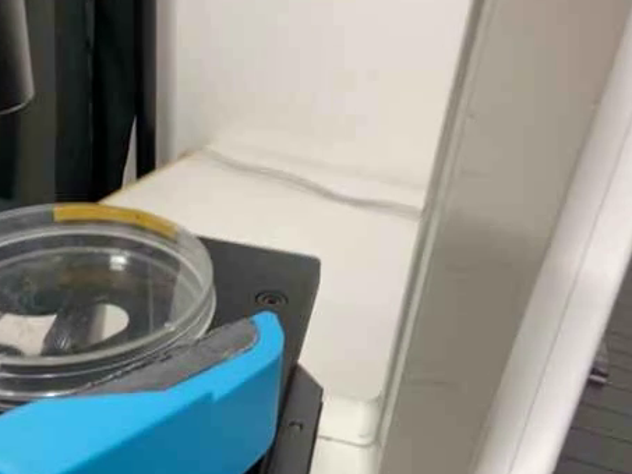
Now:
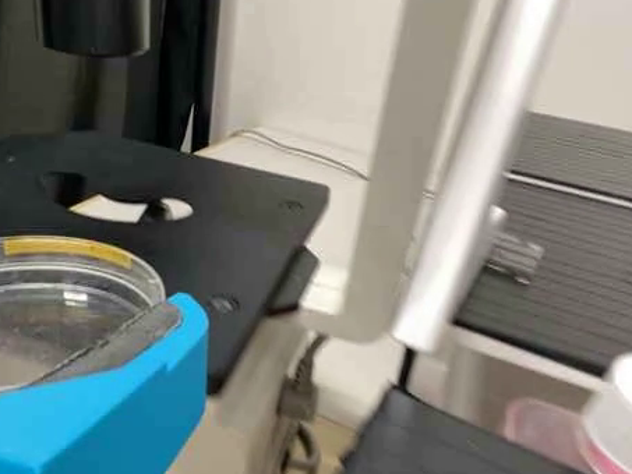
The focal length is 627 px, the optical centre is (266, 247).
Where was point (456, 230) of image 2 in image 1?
[555, 375]
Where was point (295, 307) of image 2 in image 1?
out of view
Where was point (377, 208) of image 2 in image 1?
[432, 354]
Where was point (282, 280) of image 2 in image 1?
[276, 439]
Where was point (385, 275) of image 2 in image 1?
[445, 450]
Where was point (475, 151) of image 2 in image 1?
[589, 256]
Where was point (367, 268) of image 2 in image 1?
[414, 438]
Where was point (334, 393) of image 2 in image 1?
out of view
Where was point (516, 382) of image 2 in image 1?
out of view
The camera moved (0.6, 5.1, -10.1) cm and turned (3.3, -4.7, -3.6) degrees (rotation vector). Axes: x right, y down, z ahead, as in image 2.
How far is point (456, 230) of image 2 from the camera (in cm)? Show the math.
In image 1: (555, 375)
Lens distortion: small
Corrected for the turn = (555, 375) rotated by (-3.3, 4.7, 3.6) degrees = (614, 440)
Disparity in y = 440 - 230 = 210 px
Pixels from centre = 440 - 247 = 193 px
Depth = (focal length × move down - pixels from centre × move ahead) / disparity = (627 × 5.1 - 193 × (-10.1)) / 210 = (3197.7 - (-1949.3)) / 210 = 5147 / 210 = 24.5 cm
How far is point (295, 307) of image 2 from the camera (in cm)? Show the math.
In image 1: out of view, so can't triangulate
Depth by eye ≈ 26.7 cm
